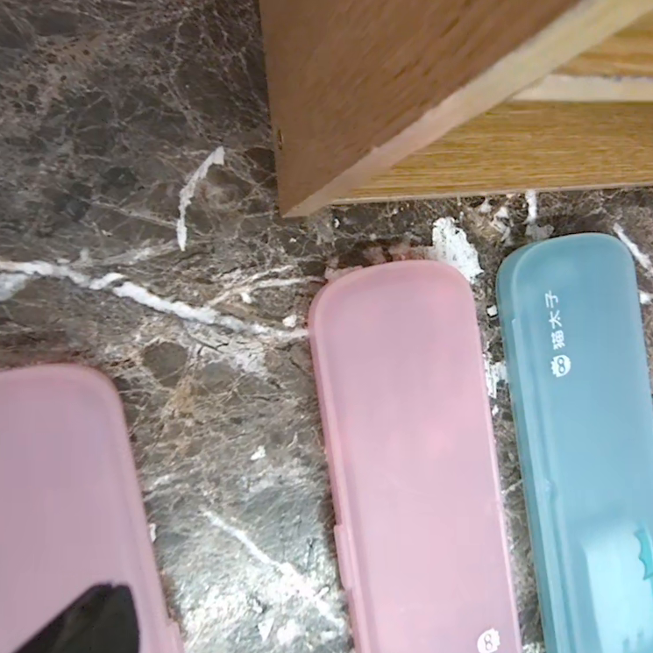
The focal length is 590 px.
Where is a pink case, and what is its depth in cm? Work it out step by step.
Location: (396, 335)
Edge pixels: (336, 542), (503, 520)
Span in the image = sqrt((503 - 336)**2 + (542 - 520)**2) = 168 px
Actual span ~ 7.7 cm
Depth = focal length * actual span / span in the image = 590 * 7.7 / 168 = 27.0 cm
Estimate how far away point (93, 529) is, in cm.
20.5
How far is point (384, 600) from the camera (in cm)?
24.8
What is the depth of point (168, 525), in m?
0.232
